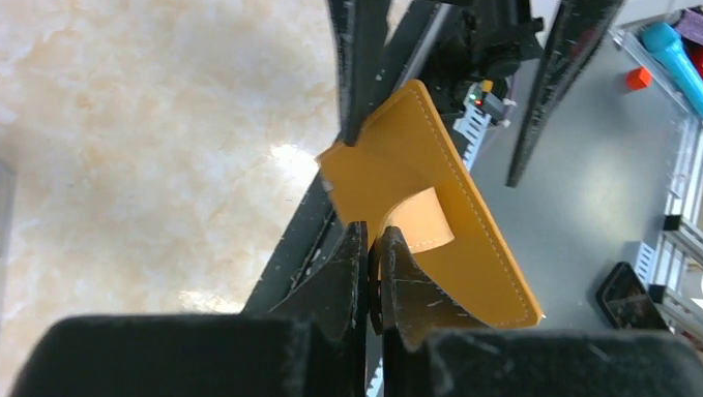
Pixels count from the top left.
(1) What's the distance to pixel x=45, y=318 from the camera position? Tell me briefly.
Solution: Somewhere near 36.4 cm.
(2) Does pixel x=75, y=29 lie beyond 60 cm of the camera? Yes or no?
Solution: no
(3) Checking: how far is pixel x=345, y=89 from my camera right now? Tell me briefly.
Solution: 17.6 cm.
(4) Estimate the camera's range to pixel x=576, y=102. Answer in a sentence.
Solution: I'd estimate 64.5 cm.
(5) Which has more distance from the camera: pixel x=187, y=153 or pixel x=405, y=66? Answer in a sentence.
Solution: Pixel x=405, y=66 sits farther back.
